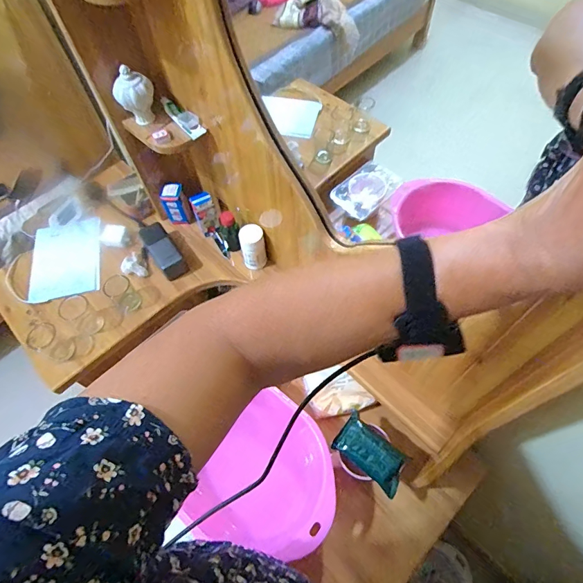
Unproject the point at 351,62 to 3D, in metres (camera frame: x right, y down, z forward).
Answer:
(0.311, -1.187, 2.058)

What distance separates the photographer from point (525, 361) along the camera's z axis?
476 millimetres

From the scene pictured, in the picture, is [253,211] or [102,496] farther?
[253,211]

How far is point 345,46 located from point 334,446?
6.275ft

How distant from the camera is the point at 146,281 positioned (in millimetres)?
860

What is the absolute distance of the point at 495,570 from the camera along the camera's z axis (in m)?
1.08

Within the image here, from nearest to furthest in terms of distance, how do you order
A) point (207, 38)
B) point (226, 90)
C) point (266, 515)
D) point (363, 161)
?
1. point (207, 38)
2. point (226, 90)
3. point (266, 515)
4. point (363, 161)

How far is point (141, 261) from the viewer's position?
875 millimetres

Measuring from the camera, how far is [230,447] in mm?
674

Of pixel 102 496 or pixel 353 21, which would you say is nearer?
pixel 102 496

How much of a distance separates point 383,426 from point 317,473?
17.7 centimetres

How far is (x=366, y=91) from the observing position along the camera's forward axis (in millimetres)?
2611

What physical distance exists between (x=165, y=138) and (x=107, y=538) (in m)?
0.65

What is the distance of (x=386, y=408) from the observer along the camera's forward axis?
30.84 inches

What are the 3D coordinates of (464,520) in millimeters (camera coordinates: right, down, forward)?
(522, 689, 1193)

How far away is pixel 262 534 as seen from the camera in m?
0.66

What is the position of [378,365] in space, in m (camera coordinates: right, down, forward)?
(0.165, 0.141, 0.751)

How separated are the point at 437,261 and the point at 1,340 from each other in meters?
1.79

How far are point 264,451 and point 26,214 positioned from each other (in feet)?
3.83

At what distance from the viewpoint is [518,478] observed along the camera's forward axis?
112.5 centimetres

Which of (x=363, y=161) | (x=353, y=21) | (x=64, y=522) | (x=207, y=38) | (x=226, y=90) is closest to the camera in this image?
(x=64, y=522)

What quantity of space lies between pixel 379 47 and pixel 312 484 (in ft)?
8.06

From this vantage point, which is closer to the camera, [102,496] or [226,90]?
[102,496]
